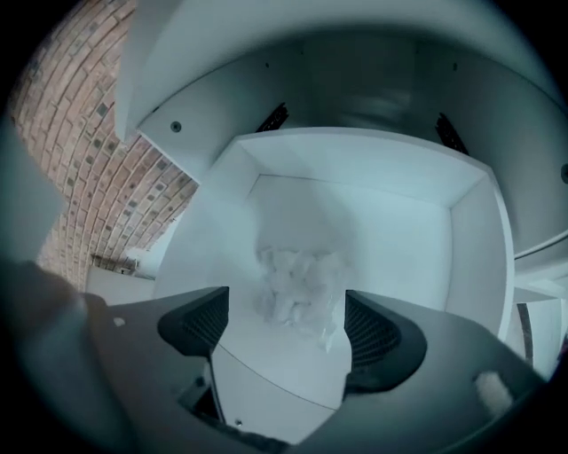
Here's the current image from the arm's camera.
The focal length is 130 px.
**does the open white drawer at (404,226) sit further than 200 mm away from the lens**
no

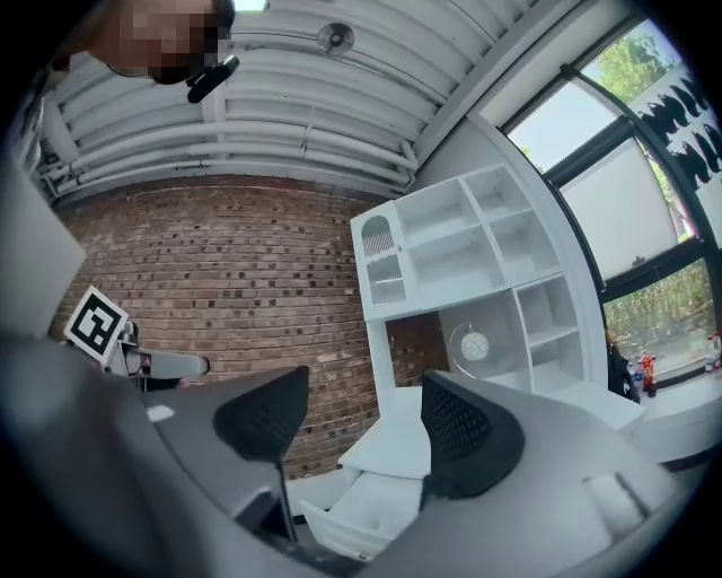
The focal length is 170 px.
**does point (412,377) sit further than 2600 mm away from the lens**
no

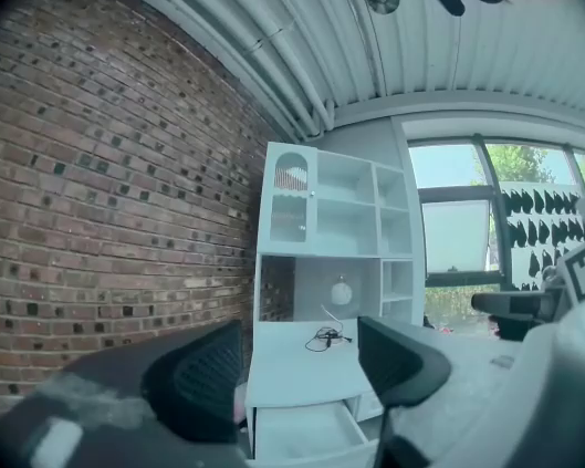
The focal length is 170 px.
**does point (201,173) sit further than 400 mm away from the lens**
yes

